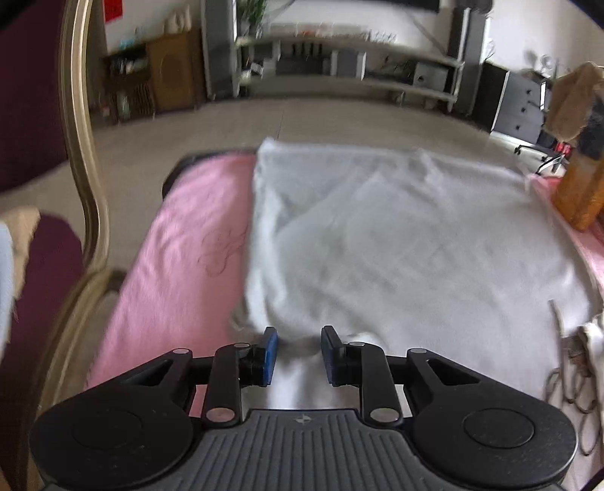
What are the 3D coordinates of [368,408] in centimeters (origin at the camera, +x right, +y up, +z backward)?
(1.6, -3.5, -6.3)

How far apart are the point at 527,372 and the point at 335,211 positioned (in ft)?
0.709

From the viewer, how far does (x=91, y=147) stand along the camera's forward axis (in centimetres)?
19.9

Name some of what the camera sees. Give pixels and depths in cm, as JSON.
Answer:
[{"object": "white garment", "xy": [396, 234], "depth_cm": 24.1}]

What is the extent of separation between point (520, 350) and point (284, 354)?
0.562 ft

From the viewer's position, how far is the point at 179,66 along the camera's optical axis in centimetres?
136.7

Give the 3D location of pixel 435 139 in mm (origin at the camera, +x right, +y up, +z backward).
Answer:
(741, 721, -1345)

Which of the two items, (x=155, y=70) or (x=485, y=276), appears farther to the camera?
(x=155, y=70)

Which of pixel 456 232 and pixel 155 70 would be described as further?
pixel 155 70

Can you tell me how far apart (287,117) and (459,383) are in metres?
1.646

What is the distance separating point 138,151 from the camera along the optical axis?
1218mm

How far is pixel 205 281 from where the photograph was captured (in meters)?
0.201

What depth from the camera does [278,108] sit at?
1.572 metres

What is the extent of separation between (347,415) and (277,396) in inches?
3.30

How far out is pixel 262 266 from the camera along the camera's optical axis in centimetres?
20.9

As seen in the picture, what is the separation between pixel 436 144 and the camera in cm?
130.8

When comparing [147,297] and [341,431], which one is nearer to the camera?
[341,431]

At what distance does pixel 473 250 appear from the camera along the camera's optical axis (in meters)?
0.232
